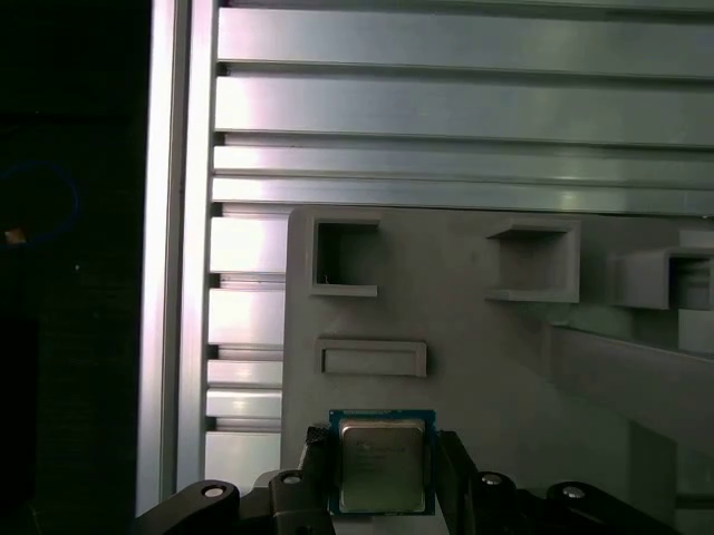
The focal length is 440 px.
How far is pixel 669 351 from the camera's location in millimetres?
150

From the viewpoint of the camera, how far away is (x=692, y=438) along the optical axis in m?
0.134

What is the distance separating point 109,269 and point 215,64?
1.003m

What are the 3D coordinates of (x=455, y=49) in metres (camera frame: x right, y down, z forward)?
(0.056, -0.127, 0.249)

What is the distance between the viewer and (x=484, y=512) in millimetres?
98

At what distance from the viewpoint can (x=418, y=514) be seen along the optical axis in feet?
0.490

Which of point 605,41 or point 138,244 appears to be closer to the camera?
point 605,41

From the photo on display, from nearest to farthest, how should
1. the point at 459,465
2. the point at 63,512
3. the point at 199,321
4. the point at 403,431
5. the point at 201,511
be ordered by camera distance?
the point at 201,511, the point at 459,465, the point at 403,431, the point at 199,321, the point at 63,512

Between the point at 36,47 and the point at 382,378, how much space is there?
1.334 meters

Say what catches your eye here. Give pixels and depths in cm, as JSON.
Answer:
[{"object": "shallow rectangular pocket", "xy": [374, 357], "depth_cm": 23.0}, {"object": "cpu", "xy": [382, 466], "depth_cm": 14.8}]

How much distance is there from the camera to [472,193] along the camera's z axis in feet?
0.816

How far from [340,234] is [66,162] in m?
1.147

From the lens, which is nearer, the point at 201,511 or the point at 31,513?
the point at 201,511

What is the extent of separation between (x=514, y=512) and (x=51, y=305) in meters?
1.266

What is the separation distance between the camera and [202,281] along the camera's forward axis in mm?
245

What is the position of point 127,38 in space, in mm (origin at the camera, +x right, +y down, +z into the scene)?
(-576, -588, 1093)

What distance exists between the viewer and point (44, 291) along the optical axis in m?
1.084

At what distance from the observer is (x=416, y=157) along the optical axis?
0.818 ft
